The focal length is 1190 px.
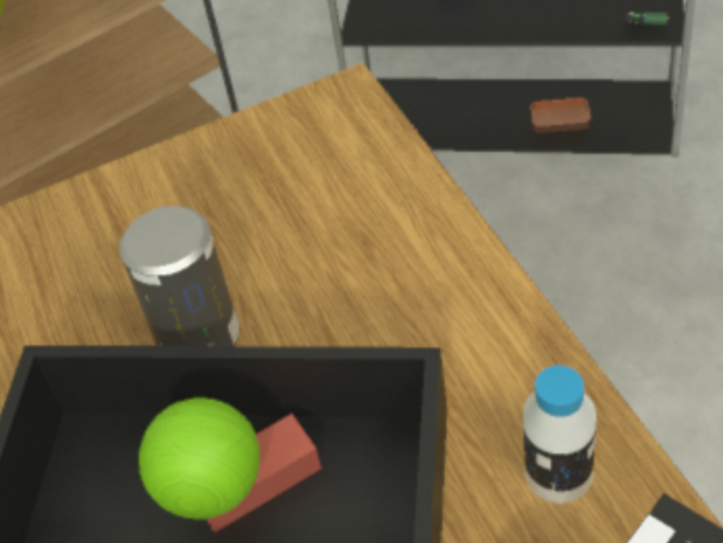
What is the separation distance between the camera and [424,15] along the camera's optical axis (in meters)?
2.16

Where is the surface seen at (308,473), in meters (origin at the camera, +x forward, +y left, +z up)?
(0.847, 0.037, -0.141)

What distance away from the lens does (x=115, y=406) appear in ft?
2.94

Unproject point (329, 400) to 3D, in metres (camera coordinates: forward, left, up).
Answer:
(0.863, 0.023, -0.092)

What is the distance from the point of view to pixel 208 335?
89.4cm

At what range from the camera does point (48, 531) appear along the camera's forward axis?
2.772ft

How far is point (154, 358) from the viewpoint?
2.764 ft

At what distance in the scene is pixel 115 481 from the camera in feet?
2.84

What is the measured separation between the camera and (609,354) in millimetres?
1968

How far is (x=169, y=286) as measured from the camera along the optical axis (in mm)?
841
